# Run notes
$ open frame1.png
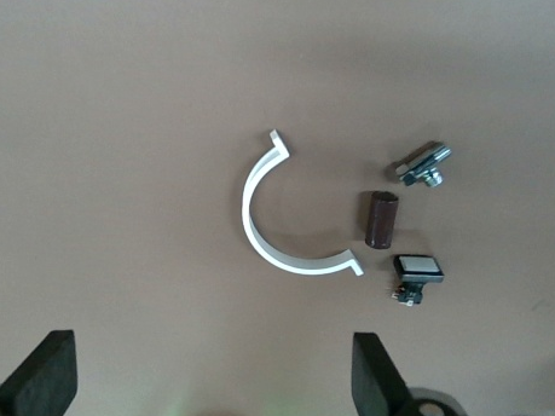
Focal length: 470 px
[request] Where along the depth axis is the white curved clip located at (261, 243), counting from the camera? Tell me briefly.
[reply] It's about 54.7cm away.
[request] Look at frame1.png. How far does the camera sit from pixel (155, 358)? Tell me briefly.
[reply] Maybe 62.6cm.
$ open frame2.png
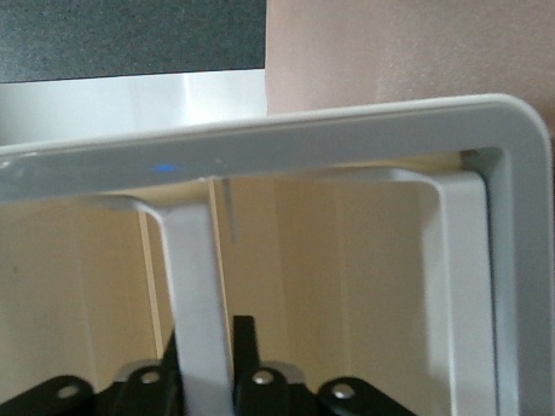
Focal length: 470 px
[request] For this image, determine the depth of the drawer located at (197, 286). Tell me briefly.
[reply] Depth: 11.5cm.
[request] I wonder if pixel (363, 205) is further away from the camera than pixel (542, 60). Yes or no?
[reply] yes
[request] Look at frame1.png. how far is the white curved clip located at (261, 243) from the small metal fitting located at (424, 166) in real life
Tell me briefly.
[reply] 19.8cm or so.
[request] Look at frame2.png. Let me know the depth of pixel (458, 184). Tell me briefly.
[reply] I'd estimate 12.3cm.
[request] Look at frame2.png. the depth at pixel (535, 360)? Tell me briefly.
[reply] That's 12.8cm.
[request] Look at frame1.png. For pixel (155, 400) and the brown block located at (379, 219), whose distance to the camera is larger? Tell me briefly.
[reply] The farther one is pixel (155, 400).
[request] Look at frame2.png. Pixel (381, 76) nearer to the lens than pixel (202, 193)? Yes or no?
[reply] no
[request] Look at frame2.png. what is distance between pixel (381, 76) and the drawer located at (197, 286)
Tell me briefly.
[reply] Best guess: 16.1cm.
